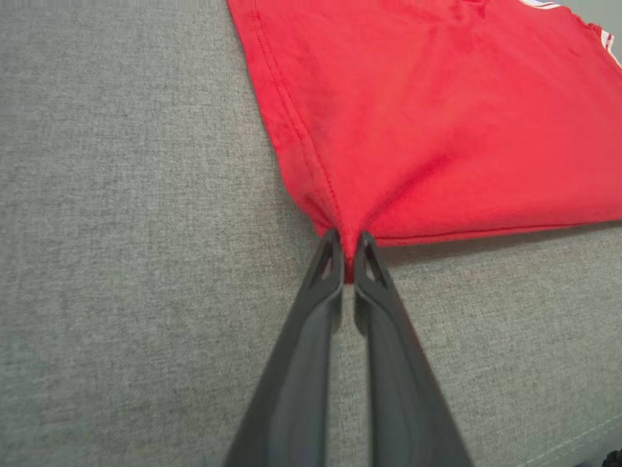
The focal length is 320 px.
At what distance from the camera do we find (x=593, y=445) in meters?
0.137

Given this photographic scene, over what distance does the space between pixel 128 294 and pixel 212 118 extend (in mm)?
87

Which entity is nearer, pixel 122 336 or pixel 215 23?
pixel 122 336

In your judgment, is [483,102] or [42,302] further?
[483,102]

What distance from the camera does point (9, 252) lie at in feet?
0.368

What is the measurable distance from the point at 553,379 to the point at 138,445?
0.569 feet

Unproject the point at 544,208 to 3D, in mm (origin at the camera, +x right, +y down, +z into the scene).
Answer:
(132, -14, 165)

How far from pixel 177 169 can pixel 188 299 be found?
0.056 m

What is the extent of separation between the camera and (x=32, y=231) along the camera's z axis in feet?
0.382

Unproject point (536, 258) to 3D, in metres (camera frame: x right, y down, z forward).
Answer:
(0.121, 0.014, 0.158)

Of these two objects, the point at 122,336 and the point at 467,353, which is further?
the point at 467,353

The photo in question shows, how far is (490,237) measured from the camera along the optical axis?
0.157 meters

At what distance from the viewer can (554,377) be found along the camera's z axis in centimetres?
14.0

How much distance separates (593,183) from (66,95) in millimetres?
299

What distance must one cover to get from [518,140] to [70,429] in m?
0.255

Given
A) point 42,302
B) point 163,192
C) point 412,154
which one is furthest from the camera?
point 412,154

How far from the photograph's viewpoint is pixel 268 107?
159mm

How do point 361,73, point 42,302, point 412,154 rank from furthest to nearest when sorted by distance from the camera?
point 361,73 > point 412,154 > point 42,302

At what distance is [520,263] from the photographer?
154 millimetres

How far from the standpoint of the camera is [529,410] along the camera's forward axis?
0.133 metres

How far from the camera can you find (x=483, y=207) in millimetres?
155

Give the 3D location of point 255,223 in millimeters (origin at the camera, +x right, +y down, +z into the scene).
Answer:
(-23, -4, 134)

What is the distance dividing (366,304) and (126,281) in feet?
0.289
